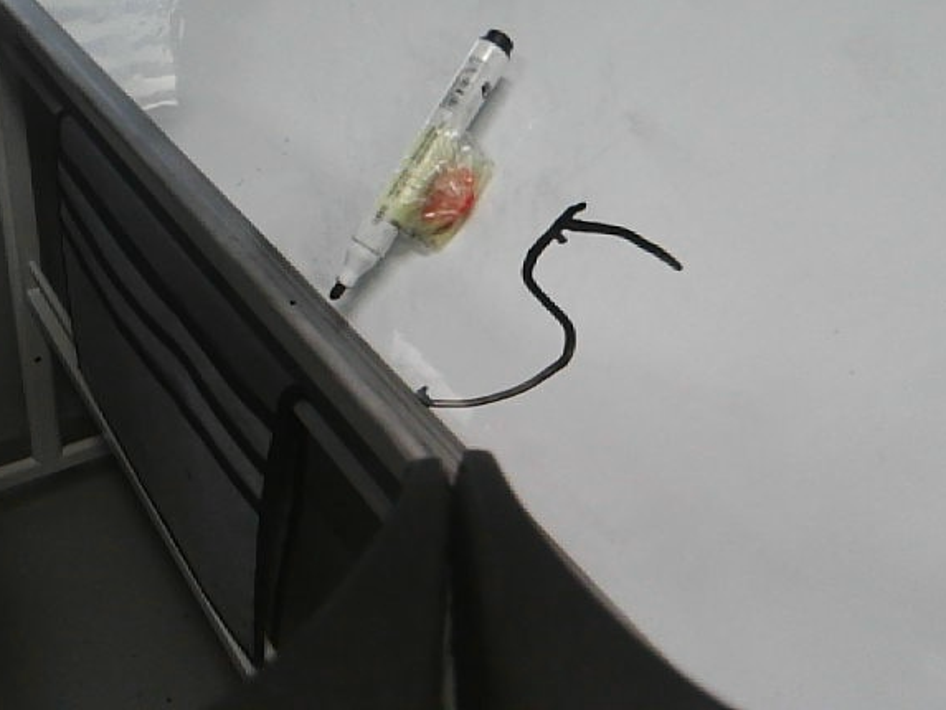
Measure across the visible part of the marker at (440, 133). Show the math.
Physical span ≈ 13.5 cm
Edges: (338, 297), (504, 33)
Span in the image = √((504 - 338)² + (297 - 33)²) = 312 px
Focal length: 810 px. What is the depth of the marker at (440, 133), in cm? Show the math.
Distance from the camera = focal length · physical span / span in the image = 810 · 13.5 / 312 = 35.0 cm
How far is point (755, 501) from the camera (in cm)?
25.0
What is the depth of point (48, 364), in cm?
110.5
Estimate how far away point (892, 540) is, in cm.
23.0
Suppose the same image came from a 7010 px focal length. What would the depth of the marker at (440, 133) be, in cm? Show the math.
Distance from the camera = focal length · physical span / span in the image = 7010 · 13.5 / 312 = 303.3 cm
